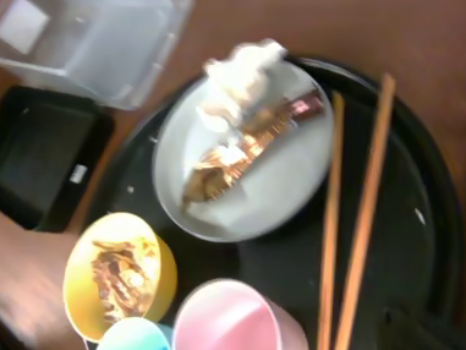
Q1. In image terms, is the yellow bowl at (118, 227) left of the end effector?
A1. yes

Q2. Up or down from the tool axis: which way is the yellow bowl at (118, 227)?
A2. down

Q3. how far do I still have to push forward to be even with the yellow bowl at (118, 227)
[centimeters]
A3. approx. 27.3 cm

